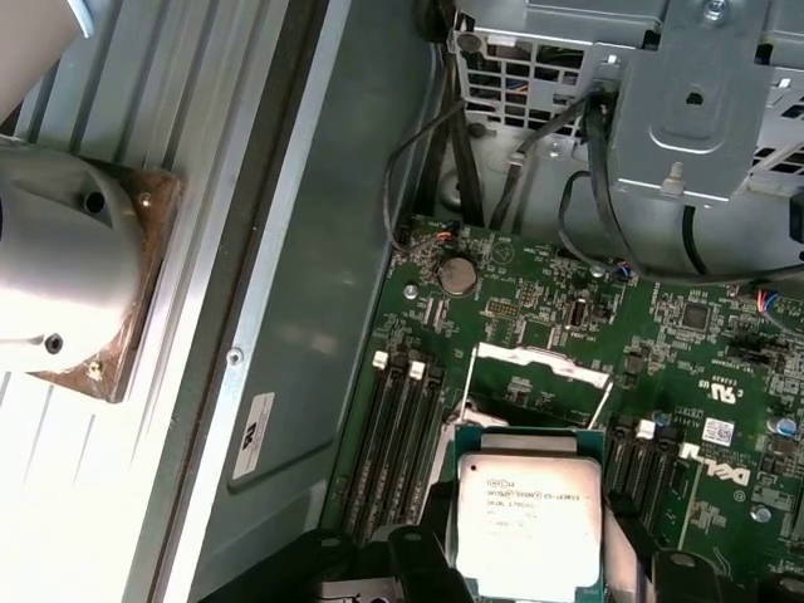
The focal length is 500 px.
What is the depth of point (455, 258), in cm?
27.3
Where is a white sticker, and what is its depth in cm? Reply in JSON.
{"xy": [264, 402], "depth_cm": 17.8}
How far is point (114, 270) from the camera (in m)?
0.31
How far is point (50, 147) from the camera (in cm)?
35.4
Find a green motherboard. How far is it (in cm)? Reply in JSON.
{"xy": [701, 369], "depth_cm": 24.8}
